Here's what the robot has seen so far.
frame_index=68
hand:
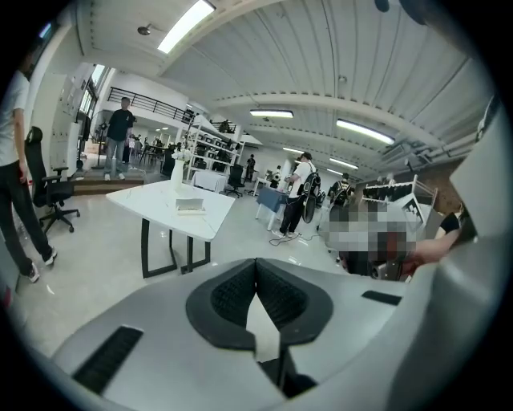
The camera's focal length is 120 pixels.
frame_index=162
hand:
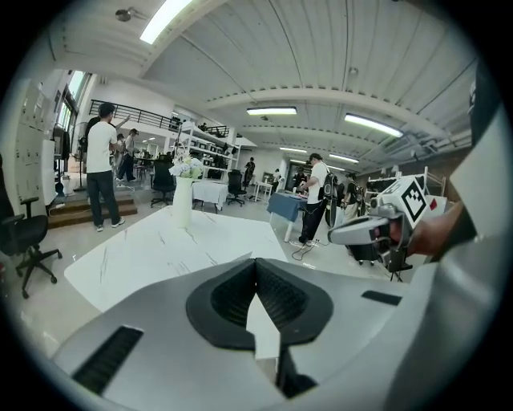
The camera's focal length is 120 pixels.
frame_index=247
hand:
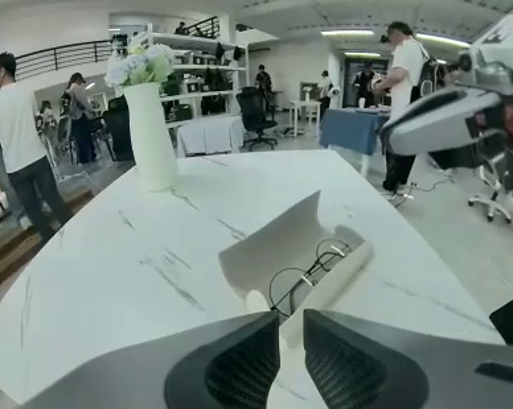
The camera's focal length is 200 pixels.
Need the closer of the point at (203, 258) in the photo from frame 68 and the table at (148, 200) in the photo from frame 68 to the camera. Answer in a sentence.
Between the point at (203, 258) in the photo from frame 68 and the table at (148, 200) in the photo from frame 68, the one that comes first in depth is the table at (148, 200) in the photo from frame 68.
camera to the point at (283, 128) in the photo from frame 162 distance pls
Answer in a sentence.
The distance between the lens and the point at (283, 128) in the photo from frame 162 is 3.81 meters.
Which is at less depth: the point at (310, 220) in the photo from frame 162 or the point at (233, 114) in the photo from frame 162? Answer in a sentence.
Of the point at (310, 220) in the photo from frame 162 and the point at (233, 114) in the photo from frame 162, nearest the camera position is the point at (310, 220) in the photo from frame 162.
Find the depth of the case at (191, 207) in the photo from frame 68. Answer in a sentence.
The z-distance from the camera to the case at (191, 207) in the photo from frame 68 is 0.67 meters.
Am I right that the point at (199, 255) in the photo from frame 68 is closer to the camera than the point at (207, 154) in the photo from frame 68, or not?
Yes
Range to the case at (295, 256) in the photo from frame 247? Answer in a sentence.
The depth of the case at (295, 256) in the photo from frame 247 is 0.24 meters.
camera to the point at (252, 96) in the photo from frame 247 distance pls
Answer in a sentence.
The point at (252, 96) in the photo from frame 247 sits 3.38 meters from the camera.
